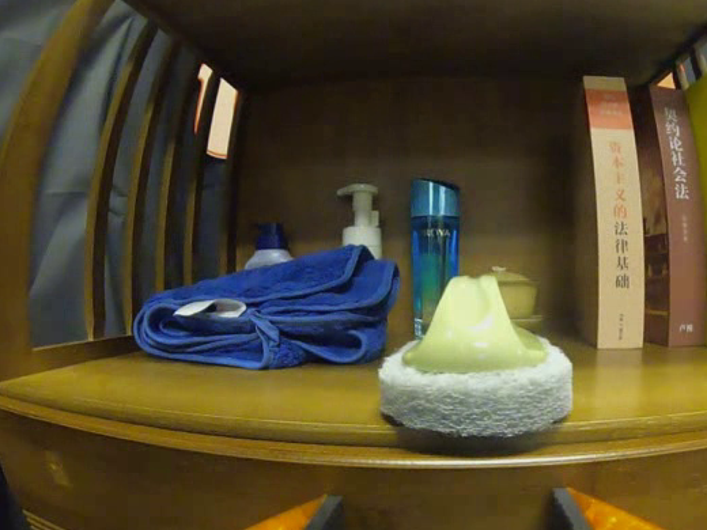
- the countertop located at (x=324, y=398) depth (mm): 208
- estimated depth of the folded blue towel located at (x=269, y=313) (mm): 307
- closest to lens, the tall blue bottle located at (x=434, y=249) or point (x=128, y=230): point (x=128, y=230)
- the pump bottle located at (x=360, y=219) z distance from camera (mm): 530
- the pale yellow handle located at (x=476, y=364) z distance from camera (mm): 151
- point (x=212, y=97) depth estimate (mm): 517
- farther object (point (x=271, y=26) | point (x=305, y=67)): point (x=305, y=67)
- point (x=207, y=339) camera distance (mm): 306
